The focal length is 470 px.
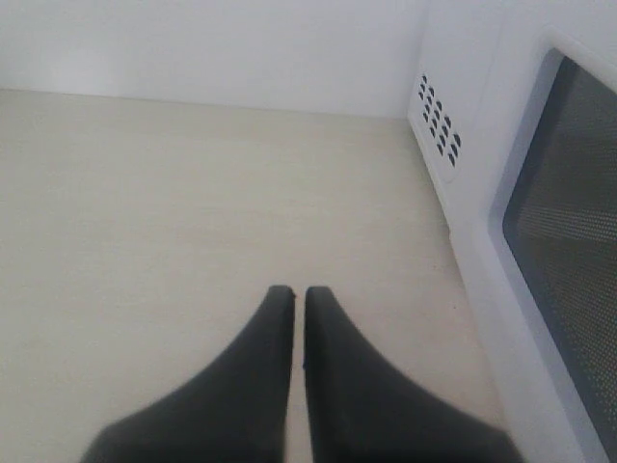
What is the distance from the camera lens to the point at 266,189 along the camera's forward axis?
499 mm

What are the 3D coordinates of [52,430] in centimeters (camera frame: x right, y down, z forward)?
(-14.5, 12.6, 27.5)

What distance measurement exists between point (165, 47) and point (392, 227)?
0.38 metres

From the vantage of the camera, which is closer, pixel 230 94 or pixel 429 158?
pixel 429 158

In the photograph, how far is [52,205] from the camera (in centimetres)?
45.4

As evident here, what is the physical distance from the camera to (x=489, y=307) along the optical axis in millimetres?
338

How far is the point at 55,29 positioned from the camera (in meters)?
0.61

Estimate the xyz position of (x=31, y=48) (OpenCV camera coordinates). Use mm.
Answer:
(-360, -211, 627)

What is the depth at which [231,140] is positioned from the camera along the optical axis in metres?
0.59

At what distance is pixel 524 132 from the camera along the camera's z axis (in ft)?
0.99

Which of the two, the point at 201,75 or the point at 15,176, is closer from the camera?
the point at 15,176

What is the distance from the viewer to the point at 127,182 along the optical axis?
495mm

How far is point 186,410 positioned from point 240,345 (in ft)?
0.08

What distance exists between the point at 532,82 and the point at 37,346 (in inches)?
14.19

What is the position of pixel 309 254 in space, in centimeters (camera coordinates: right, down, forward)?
(0.3, 3.9, 41.5)

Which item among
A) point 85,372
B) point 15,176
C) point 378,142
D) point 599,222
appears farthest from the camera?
point 378,142

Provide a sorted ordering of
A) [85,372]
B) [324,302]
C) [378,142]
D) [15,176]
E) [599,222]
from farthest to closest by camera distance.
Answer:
1. [378,142]
2. [15,176]
3. [85,372]
4. [599,222]
5. [324,302]

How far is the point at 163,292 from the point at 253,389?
1.045ft

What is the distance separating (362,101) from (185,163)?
257 millimetres

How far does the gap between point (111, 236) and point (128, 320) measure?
4.13 inches

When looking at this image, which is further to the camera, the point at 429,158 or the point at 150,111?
the point at 150,111

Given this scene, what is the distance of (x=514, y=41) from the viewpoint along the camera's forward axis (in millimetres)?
313

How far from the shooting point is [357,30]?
0.59 m
